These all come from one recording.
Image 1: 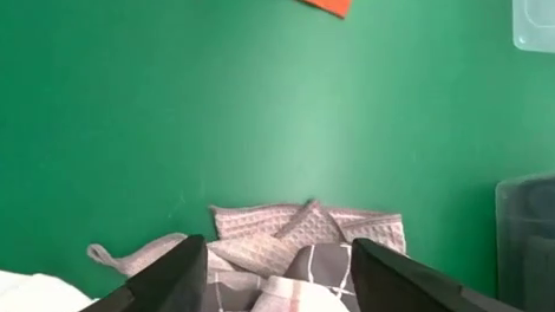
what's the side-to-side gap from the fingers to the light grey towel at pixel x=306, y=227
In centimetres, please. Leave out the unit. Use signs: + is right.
+4.4
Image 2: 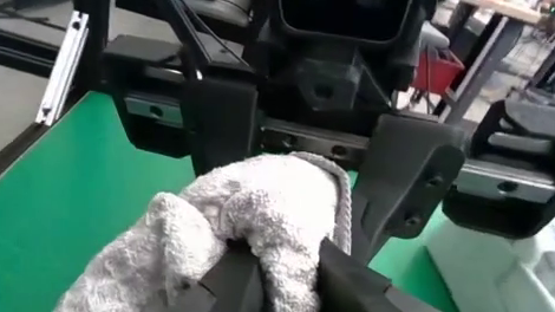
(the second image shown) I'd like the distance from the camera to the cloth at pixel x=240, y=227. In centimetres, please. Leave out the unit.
9.6
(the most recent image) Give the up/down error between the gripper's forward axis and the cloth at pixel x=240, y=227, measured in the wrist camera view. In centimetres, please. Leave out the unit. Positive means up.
+1.2
